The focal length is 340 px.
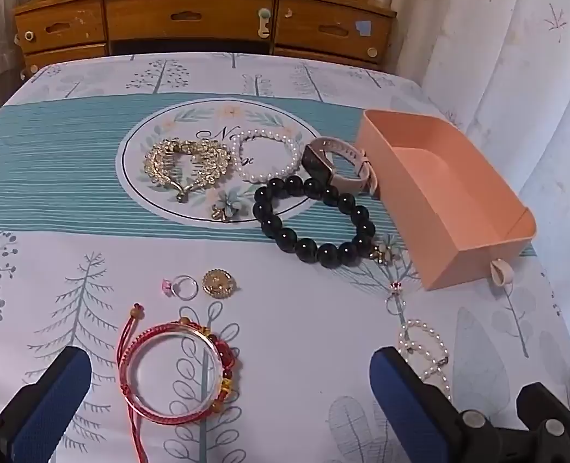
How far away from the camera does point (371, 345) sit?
0.199 meters

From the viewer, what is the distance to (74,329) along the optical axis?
0.170 metres

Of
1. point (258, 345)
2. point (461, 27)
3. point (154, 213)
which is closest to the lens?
point (258, 345)

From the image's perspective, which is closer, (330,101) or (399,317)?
(399,317)

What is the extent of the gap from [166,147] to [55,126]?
0.163 m

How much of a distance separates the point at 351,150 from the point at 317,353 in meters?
0.198

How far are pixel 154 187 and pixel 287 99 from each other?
0.215 metres

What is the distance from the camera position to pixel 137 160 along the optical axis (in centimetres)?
27.9

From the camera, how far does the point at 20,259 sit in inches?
7.51

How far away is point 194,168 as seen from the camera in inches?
11.07

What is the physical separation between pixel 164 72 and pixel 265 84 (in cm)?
14.6

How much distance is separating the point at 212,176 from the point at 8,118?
0.318 meters

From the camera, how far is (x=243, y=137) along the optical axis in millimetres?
315

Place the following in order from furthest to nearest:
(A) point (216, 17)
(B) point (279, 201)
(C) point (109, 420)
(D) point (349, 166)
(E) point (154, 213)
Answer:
(A) point (216, 17) > (D) point (349, 166) > (B) point (279, 201) > (E) point (154, 213) > (C) point (109, 420)

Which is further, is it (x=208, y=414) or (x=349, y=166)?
(x=349, y=166)

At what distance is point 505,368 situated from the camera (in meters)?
0.200

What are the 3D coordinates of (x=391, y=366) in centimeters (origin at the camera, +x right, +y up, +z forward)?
(3.6, -4.2, 9.8)

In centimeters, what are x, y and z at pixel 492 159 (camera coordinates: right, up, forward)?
(40.0, 13.7, 53.7)

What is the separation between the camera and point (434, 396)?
81 mm

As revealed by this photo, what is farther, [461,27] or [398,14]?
[398,14]

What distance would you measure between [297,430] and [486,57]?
66.7 cm

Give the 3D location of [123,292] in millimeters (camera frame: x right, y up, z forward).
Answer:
(-102, -39, 193)

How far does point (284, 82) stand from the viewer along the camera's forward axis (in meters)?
0.428
